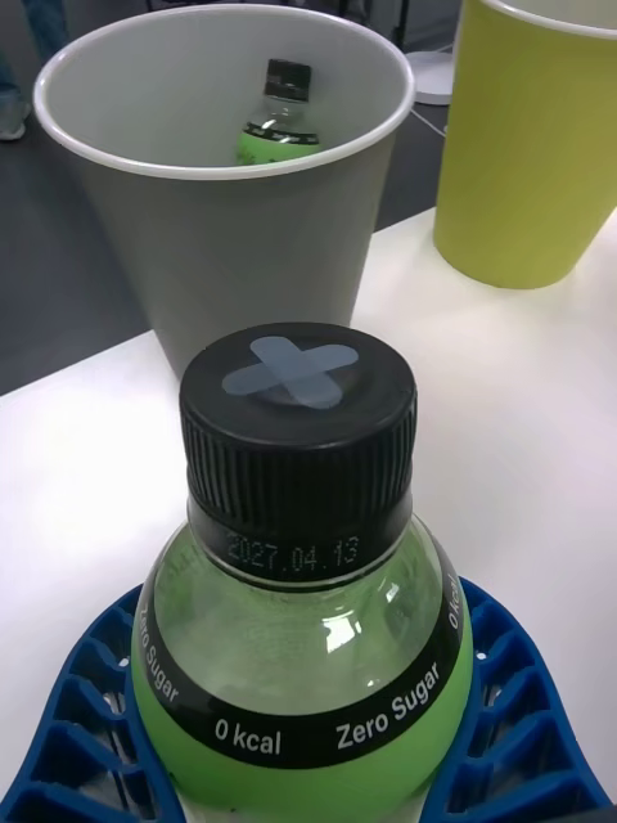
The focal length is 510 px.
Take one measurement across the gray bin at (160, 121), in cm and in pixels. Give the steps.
Real size ≈ 16.3 cm
Edges: (99, 212), (400, 122)
Size in the image = √((400 − 99)² + (212 − 122)²) = 314 px
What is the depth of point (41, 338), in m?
1.42
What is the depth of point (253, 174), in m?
0.22
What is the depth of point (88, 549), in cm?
35.7
